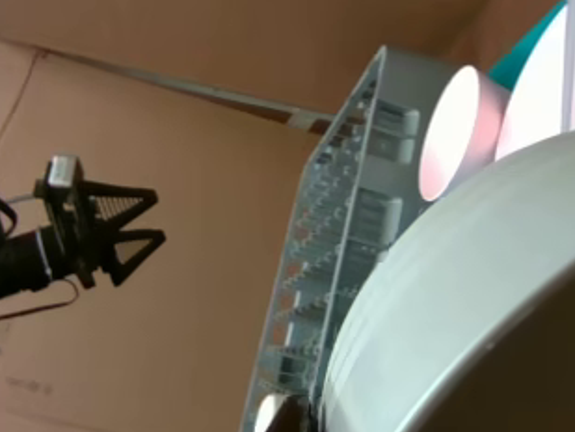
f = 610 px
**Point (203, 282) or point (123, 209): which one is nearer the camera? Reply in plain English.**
That's point (123, 209).

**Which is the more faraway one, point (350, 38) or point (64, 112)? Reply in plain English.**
I'd go with point (64, 112).

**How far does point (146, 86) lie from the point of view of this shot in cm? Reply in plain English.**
122.0 cm.

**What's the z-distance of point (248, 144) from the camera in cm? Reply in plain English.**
Looks like 123.5 cm.

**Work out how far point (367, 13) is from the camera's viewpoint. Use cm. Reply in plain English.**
The camera is 75.3 cm from point (367, 13).

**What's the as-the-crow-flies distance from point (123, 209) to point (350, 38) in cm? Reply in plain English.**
About 39.5 cm apart.

